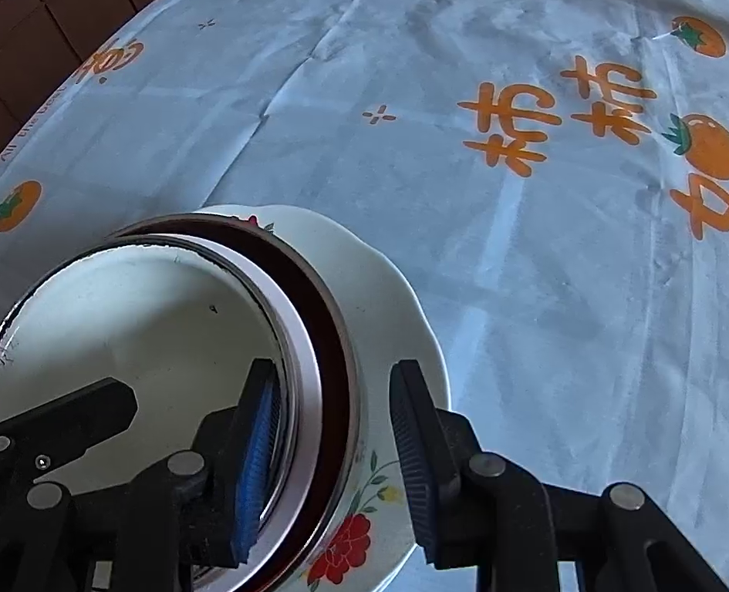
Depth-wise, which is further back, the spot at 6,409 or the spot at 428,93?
spot at 428,93
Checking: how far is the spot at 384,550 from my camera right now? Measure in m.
0.130
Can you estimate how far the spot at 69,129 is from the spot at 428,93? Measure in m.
0.311
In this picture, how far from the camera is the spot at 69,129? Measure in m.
0.343
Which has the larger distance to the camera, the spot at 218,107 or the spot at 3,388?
spot at 218,107
